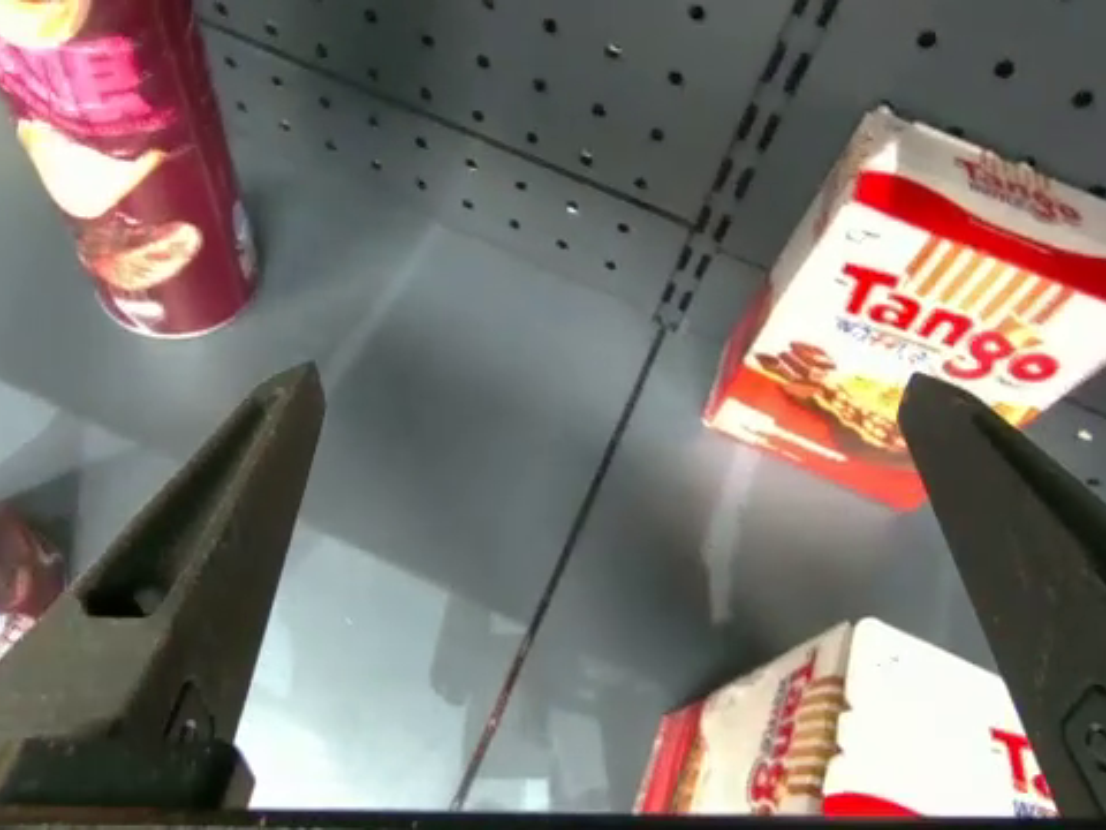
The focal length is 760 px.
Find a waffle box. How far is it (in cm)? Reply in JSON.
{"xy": [968, 275], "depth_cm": 25.8}
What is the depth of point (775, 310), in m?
0.299
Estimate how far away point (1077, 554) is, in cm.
8.1
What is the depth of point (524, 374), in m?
0.360
